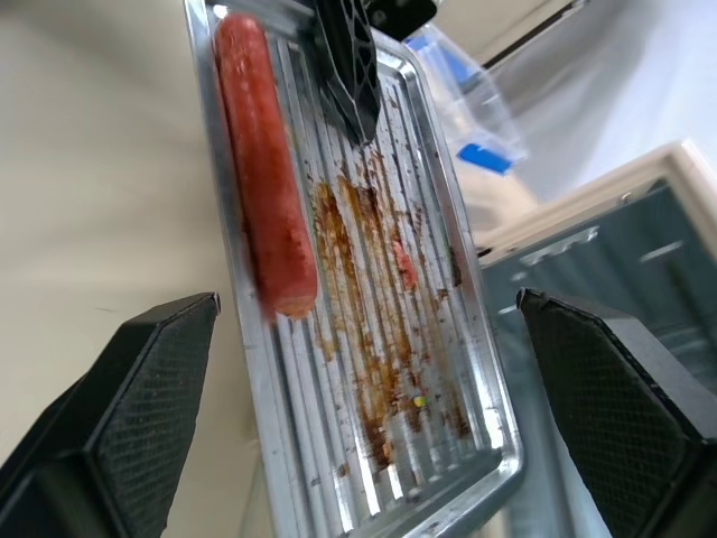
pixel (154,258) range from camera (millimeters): 199
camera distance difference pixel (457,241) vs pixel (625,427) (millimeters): 181
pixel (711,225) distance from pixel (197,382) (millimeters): 274
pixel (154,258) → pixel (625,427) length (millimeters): 189
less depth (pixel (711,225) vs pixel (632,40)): pixel (711,225)
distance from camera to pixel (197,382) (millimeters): 89
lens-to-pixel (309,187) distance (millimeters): 185
